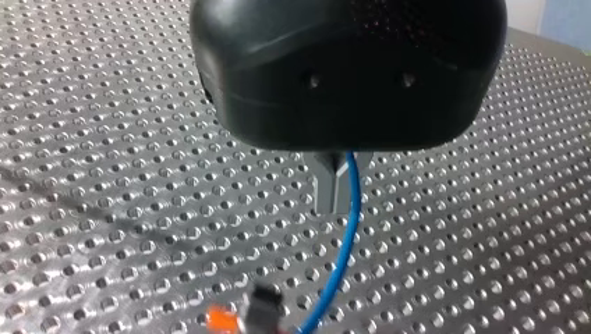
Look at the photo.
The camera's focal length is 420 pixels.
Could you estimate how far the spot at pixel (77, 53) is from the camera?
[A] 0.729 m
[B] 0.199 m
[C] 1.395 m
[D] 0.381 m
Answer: D
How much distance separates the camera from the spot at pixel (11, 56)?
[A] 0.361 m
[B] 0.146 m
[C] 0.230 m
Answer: A
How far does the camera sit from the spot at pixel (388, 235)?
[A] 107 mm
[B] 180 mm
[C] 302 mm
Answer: C
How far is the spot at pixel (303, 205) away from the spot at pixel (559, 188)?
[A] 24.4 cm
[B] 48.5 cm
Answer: A
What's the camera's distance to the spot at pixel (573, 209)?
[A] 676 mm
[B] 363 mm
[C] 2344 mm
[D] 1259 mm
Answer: B
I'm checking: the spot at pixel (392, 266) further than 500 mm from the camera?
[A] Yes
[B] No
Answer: B
